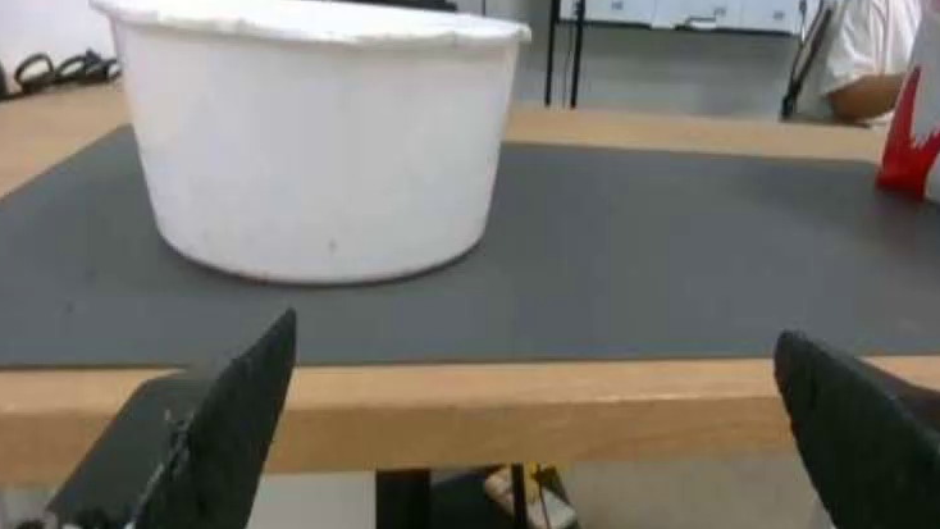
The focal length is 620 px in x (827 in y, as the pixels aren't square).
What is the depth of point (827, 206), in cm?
53.8
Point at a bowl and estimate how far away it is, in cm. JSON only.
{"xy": [313, 132], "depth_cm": 27.3}
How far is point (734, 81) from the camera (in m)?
3.180
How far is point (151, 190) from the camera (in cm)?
31.6
